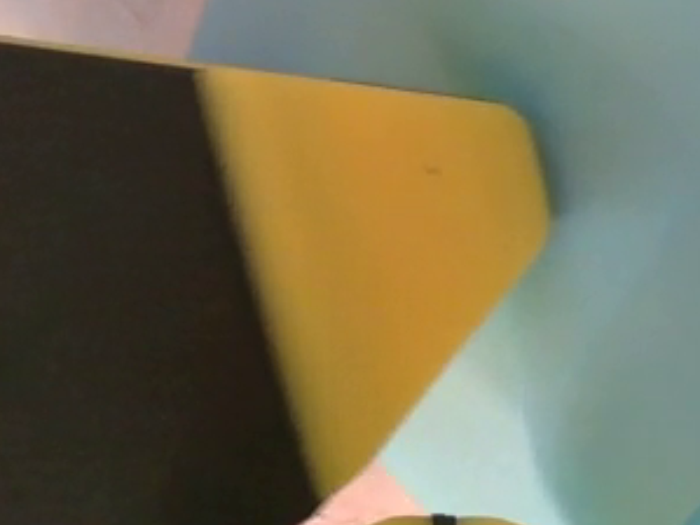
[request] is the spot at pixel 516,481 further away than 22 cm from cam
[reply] Nope
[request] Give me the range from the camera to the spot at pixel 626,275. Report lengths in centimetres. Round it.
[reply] 9 cm
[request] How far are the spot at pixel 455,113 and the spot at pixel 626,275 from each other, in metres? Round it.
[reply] 0.03 m
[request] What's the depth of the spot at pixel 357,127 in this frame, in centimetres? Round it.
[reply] 8 cm
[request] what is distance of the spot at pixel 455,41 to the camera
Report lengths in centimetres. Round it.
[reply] 10 cm
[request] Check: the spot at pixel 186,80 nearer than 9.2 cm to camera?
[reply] Yep
